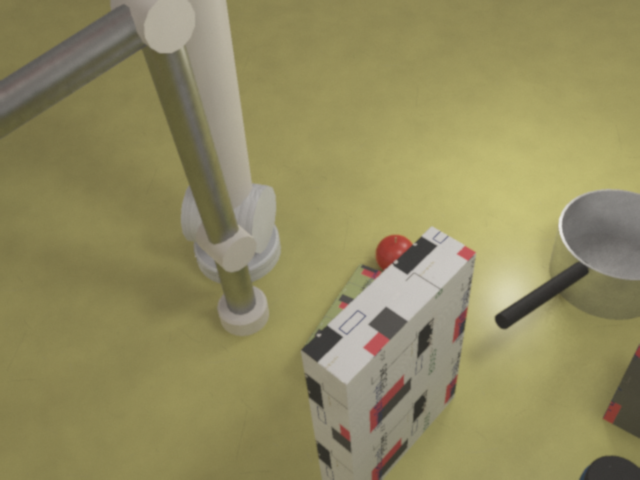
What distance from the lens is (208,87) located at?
0.868 metres

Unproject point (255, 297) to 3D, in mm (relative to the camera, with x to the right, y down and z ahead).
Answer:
(-94, 83, 1021)

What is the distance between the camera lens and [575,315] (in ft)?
3.313

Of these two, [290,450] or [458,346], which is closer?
[458,346]

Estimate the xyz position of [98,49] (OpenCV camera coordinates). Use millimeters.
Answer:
(-199, -172, 634)

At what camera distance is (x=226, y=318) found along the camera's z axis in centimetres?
100.6

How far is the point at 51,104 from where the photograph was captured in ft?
2.116

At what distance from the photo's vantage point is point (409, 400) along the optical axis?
0.791 meters

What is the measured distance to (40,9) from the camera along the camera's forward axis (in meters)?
1.685

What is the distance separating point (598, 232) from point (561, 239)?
15.2 centimetres

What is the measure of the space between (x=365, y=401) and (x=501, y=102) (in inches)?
32.72

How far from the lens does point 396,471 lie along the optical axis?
34.50 inches

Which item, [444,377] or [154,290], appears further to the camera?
[154,290]

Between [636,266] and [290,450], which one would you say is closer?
[290,450]

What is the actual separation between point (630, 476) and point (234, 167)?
1.976 feet

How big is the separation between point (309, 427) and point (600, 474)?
362 millimetres

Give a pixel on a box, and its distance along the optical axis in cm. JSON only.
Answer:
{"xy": [389, 360], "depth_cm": 67.8}

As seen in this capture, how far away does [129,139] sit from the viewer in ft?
4.396
